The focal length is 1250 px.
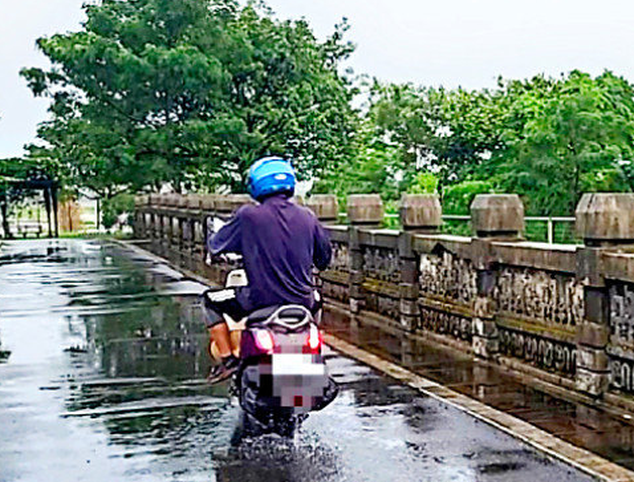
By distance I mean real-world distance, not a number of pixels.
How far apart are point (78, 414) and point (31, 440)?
1.01 meters

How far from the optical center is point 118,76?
38.9 meters

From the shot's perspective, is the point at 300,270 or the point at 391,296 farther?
the point at 391,296

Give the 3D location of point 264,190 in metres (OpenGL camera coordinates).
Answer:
(-0.36, 0.34, -8.54)

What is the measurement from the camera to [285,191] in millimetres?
8576

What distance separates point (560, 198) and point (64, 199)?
75.0ft

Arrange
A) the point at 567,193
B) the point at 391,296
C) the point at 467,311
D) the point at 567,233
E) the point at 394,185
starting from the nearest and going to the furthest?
the point at 467,311
the point at 391,296
the point at 567,233
the point at 567,193
the point at 394,185

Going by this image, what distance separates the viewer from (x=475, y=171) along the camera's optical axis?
45972 mm

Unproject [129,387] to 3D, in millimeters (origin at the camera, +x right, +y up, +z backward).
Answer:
(-1731, -1345, -11413)

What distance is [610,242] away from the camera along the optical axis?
9.71 meters

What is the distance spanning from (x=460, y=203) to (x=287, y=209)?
1303 inches

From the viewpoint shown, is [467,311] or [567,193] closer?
[467,311]

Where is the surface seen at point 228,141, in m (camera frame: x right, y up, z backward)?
(-2.72, 3.06, -38.40)

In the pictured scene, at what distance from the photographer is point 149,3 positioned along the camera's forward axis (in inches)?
1588

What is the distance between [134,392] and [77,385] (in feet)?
2.23

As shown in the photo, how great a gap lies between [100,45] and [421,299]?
87.6 ft

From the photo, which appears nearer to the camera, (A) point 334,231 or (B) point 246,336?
(B) point 246,336

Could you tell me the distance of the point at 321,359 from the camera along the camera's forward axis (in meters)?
8.17

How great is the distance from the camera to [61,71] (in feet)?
134

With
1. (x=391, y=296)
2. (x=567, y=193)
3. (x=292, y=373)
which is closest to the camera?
(x=292, y=373)

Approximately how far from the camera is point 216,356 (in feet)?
29.8

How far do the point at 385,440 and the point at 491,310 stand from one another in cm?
341

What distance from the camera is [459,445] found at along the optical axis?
866cm
